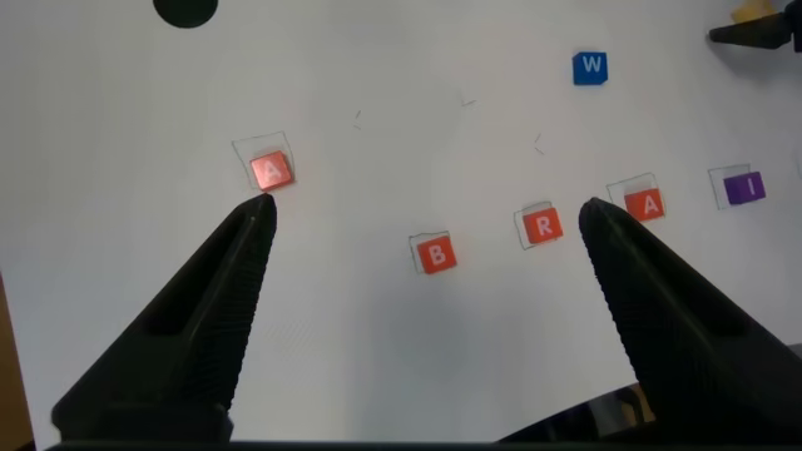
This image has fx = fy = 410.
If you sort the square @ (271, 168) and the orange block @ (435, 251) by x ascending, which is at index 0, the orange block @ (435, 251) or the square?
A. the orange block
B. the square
B. the square
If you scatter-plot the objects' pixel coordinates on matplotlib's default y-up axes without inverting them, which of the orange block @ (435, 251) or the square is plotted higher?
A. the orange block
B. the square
A. the orange block
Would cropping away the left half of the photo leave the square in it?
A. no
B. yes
A. no
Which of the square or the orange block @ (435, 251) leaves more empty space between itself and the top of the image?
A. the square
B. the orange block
B. the orange block
